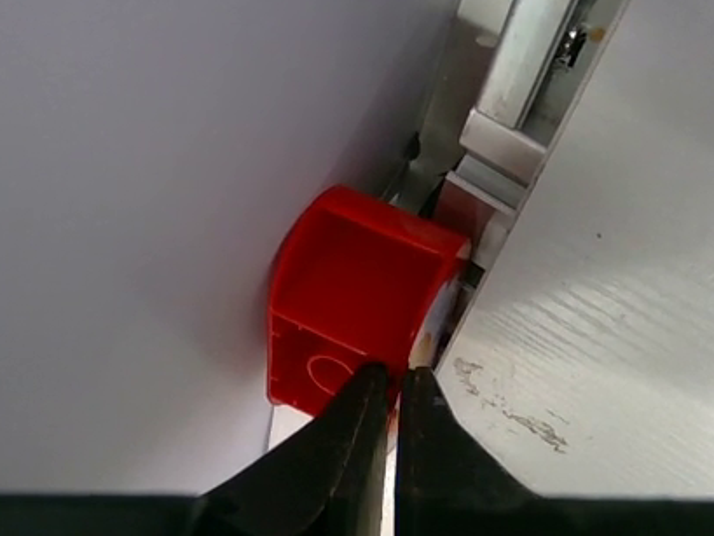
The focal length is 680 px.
How far away does point (367,245) sit from the point where this was shot? Report lengths in inches.
Answer:
5.8
How far away does point (292,474) sit from the point where this was shot? Report lengths in inches.
Answer:
3.4
How far away does point (294,107) sit from the point where this was shot? Report lengths in inches.
Answer:
4.7
How far away does point (329,199) sit from the point where this was shot? Report lengths in inches.
Answer:
5.8
How far away does point (376,16) sit from the point where this was shot? Report lengths in inches.
Answer:
5.0
